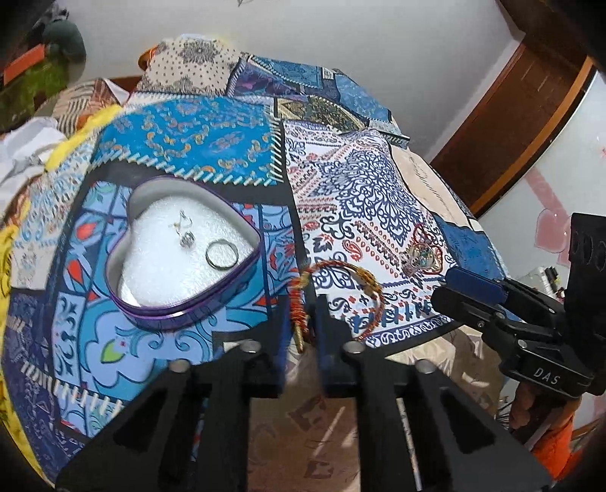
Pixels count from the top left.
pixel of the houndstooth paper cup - not found
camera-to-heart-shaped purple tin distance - 0.097 m
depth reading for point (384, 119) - 0.652 m
